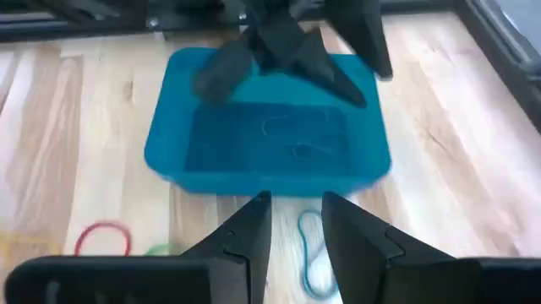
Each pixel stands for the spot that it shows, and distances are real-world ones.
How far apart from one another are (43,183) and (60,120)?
0.235 ft

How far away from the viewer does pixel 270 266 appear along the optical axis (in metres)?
0.231

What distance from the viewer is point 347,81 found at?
0.604 ft

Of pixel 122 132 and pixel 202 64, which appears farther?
pixel 122 132

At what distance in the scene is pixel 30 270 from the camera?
0.035 meters

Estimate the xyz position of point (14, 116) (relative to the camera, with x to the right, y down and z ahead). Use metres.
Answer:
(-0.272, -0.039, 0.287)

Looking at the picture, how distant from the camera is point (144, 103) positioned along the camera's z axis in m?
0.301

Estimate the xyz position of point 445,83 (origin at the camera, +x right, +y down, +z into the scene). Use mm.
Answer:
(211, -87, 333)

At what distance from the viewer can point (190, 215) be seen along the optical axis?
248 mm

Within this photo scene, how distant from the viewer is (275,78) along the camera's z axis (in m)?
0.276

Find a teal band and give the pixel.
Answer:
(312,248)

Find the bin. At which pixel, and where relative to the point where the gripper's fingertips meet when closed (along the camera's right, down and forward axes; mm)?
[267, 148], offset (-15, -24, 170)

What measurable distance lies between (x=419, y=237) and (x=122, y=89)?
1.129ft

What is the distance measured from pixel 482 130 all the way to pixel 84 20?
476 millimetres

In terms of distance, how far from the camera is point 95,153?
0.892ft

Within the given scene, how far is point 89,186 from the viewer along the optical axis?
0.840 feet

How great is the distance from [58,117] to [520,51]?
0.538 metres

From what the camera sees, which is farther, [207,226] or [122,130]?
[122,130]

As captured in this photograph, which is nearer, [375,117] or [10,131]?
[375,117]
